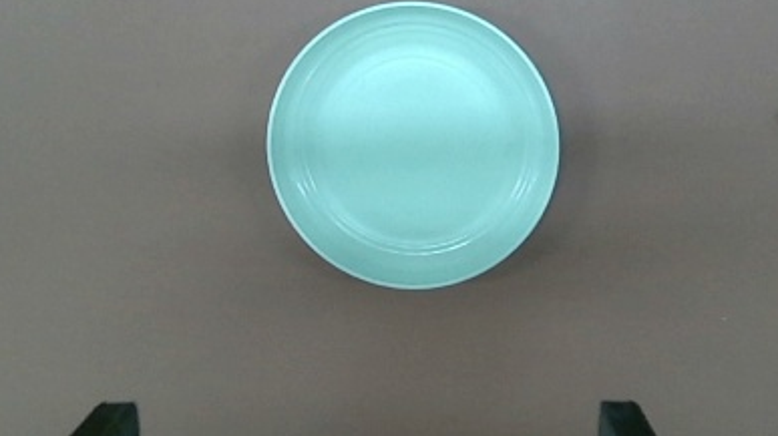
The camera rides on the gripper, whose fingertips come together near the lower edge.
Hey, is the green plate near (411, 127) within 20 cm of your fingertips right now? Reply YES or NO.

NO

